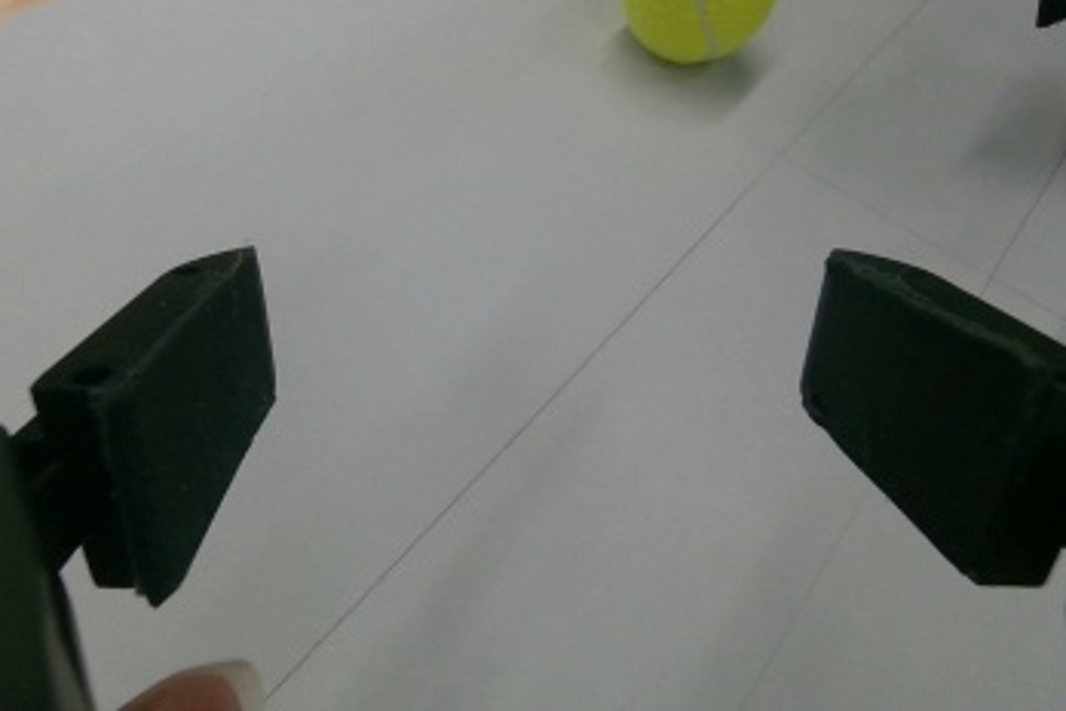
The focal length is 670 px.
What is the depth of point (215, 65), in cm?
28.8
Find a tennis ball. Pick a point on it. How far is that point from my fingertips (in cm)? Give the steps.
Where the fingertips would meet: pixel (525, 314), depth ~ 10.8 cm
Tennis ball: pixel (699, 10), depth ~ 26.6 cm
Forward = object depth - fingertip depth = 26.6 - 10.8 = 15.8 cm
Right of the fingertips ~ 7.7 cm
Down from the fingertips ~ -12.9 cm
Straight-line distance = sqrt(forward**2 + right**2 + down**2) = sqrt(15.8**2 + 7.7**2 + (-12.9)**2) = 21.8 cm
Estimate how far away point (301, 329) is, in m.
0.220
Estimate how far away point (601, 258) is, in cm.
24.5
